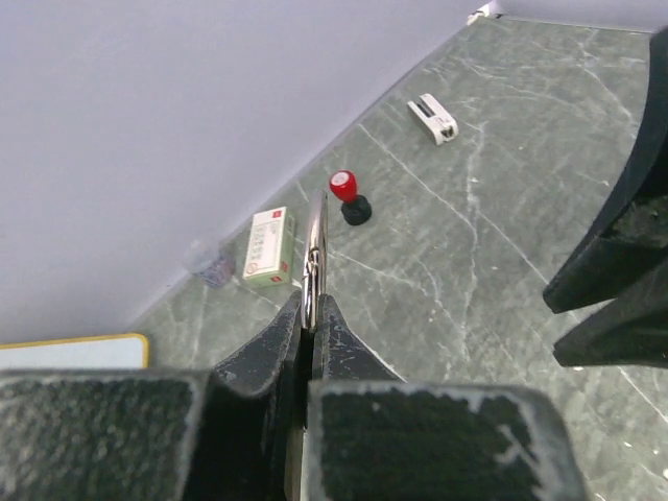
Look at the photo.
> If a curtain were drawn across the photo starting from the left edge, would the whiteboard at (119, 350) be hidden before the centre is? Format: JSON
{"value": "yes"}
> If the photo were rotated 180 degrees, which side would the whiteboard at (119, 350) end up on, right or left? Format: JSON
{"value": "right"}
